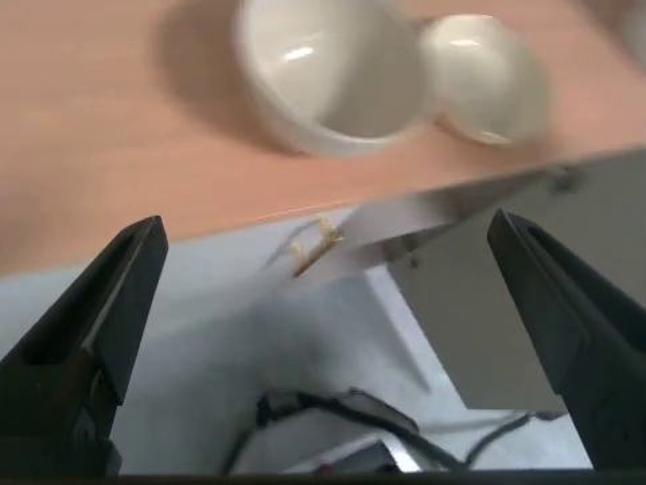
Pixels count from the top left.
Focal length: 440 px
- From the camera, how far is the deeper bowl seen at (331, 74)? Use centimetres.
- Looks like 34.1 cm.
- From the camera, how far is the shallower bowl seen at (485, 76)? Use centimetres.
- Looks like 40.6 cm.
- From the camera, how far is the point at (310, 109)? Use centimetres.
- Looks like 33.0 cm.
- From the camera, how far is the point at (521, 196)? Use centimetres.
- Looks like 73.0 cm.
